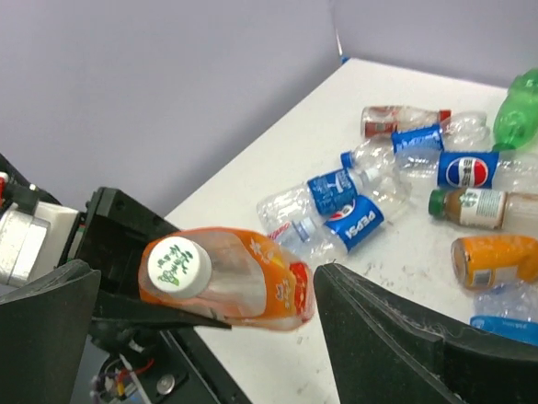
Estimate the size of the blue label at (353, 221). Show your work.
Real span ≈ 7.3 cm
Edges: (338, 235), (374, 204)
Apparent span = sqrt((374 - 338)^2 + (235 - 204)^2) = 48 px
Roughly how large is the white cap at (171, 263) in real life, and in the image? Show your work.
Real span ≈ 3.3 cm
Edges: (150, 252), (208, 282)
Apparent span = sqrt((208 - 150)^2 + (282 - 252)^2) = 65 px
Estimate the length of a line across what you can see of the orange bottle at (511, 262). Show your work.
Real span ≈ 5.6 cm
Edges: (509, 234), (513, 279)
Apparent span = sqrt((513 - 509)^2 + (279 - 234)^2) = 45 px
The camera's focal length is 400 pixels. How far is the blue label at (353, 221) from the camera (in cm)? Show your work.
Depth = focal length * real span / apparent span = 400 * 7.3 / 48 = 60.8 cm
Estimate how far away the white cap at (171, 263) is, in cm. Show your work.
Depth = focal length * real span / apparent span = 400 * 3.3 / 65 = 20.3 cm
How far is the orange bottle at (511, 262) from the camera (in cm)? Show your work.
Depth = focal length * real span / apparent span = 400 * 5.6 / 45 = 49.8 cm
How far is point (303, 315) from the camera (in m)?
0.263
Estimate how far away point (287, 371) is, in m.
0.555
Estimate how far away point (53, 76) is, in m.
0.672
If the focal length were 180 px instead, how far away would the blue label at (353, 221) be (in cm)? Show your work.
Depth = focal length * real span / apparent span = 180 * 7.3 / 48 = 27.4 cm
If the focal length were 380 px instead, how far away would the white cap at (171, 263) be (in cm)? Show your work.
Depth = focal length * real span / apparent span = 380 * 3.3 / 65 = 19.3 cm
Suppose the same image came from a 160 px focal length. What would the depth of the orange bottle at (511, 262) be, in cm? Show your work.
Depth = focal length * real span / apparent span = 160 * 5.6 / 45 = 19.9 cm
